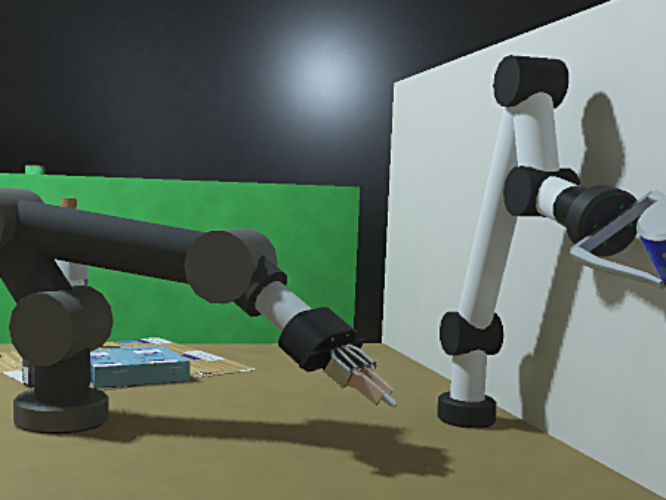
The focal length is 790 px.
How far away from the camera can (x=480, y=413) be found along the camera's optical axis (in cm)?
113.5

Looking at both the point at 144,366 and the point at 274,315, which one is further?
the point at 144,366

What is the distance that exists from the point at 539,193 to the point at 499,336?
25.3 centimetres

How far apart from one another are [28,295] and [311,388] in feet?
1.669

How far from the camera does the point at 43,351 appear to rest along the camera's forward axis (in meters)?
0.997

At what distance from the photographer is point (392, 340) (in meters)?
1.727

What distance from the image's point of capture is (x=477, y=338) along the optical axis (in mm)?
1136

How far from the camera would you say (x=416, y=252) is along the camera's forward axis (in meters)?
1.611

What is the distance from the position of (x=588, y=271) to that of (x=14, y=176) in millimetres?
1327

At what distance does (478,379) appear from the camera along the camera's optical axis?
1150mm

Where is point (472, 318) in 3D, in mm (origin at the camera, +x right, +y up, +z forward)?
(196, -98, 1134)

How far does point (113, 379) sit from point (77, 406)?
24.3cm

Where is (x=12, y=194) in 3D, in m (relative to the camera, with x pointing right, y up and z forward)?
(-0.438, 0.076, 1.047)

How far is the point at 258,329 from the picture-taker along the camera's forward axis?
1991mm

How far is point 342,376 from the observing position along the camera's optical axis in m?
0.943

